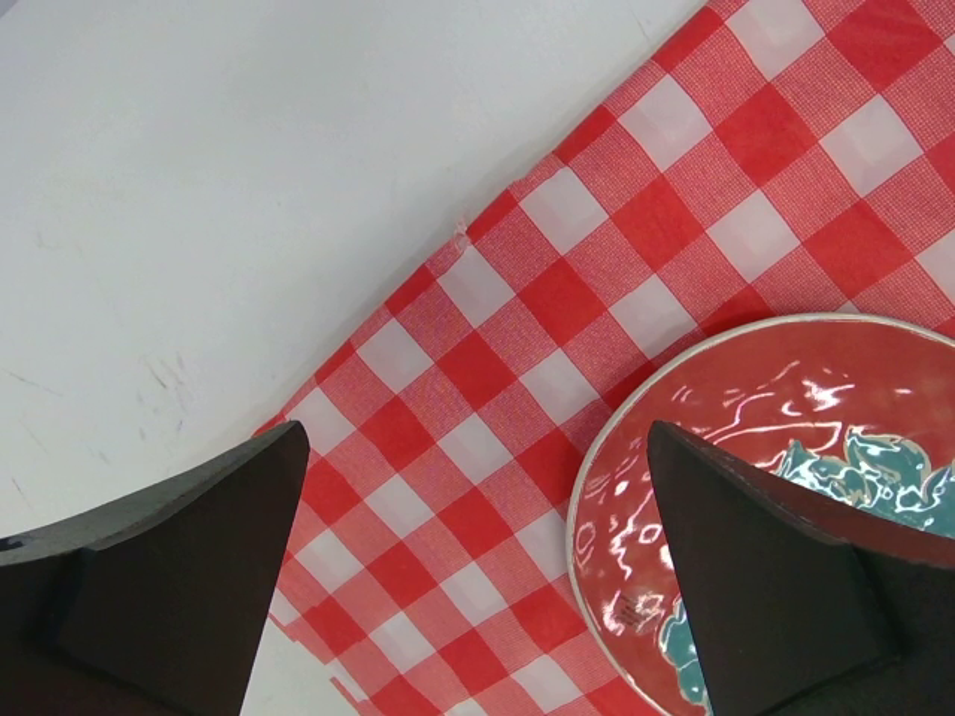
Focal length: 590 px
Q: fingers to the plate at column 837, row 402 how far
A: around 194 mm
